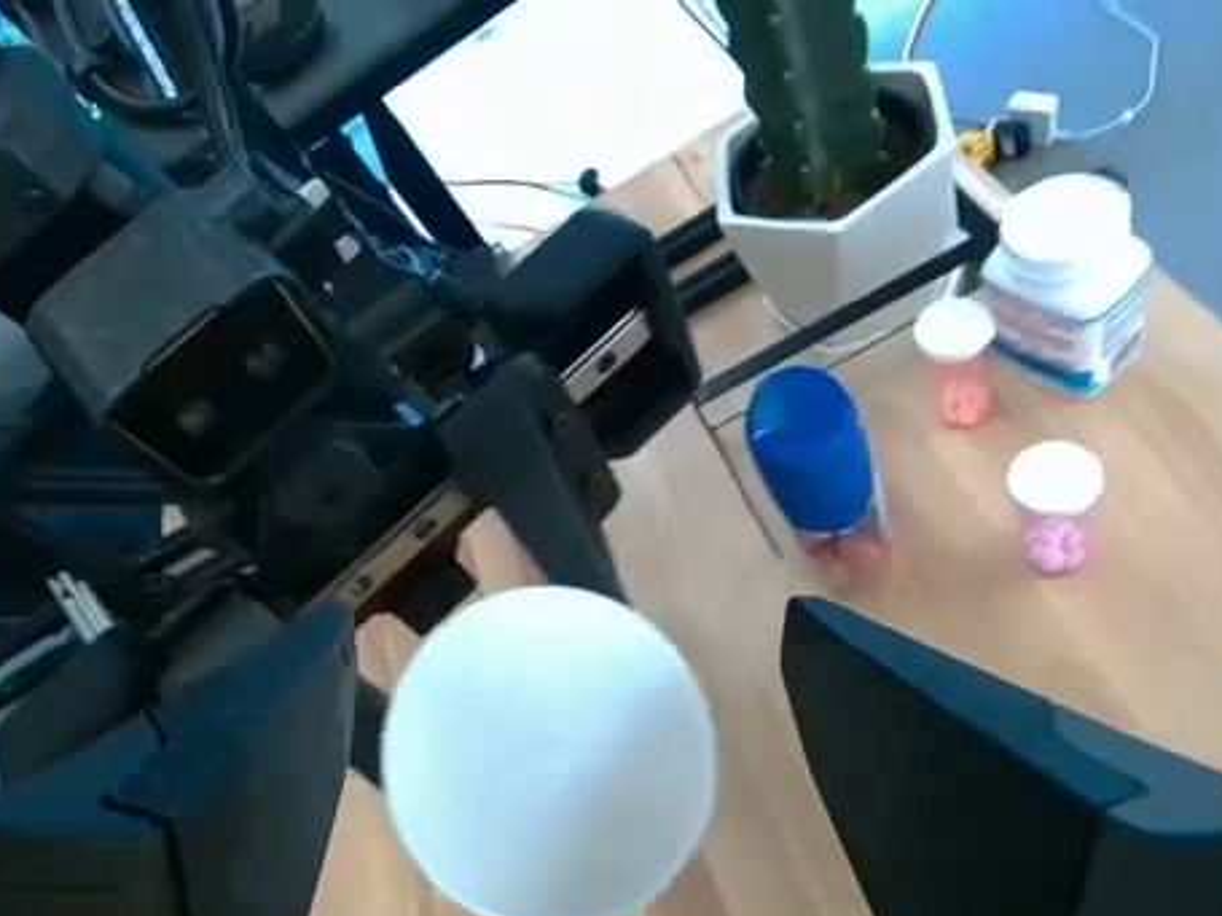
* **the white bottle camera range (cm):** 31.6
* **longest side of the white bottle (cm):** 8.4
